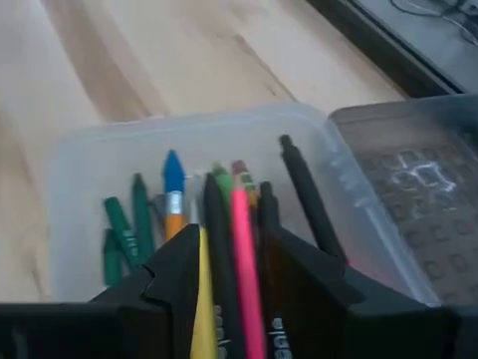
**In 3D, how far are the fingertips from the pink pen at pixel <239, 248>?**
That's about 22 millimetres.

